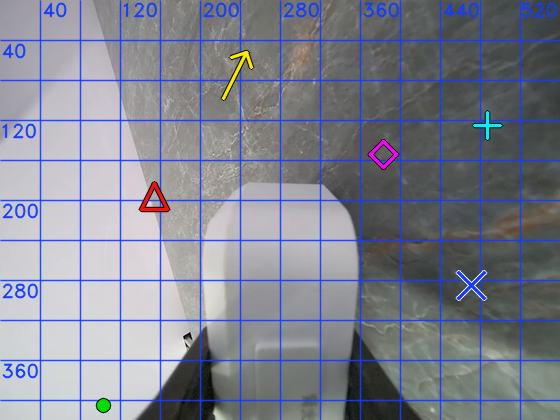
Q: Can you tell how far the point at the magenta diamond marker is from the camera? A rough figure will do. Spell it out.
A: One hundred five millimetres
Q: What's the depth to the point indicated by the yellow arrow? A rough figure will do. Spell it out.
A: One hundred forty-nine millimetres
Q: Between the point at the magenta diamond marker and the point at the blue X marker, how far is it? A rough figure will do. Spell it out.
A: Fifty-eight millimetres
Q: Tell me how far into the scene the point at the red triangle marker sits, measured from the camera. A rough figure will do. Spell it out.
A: Four hundred sixteen millimetres
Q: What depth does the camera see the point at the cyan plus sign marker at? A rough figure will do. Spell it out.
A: Seventy-nine millimetres
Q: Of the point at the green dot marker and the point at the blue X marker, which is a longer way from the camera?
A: The point at the green dot marker
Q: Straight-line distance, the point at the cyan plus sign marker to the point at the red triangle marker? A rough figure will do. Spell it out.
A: Four hundred forty-seven millimetres
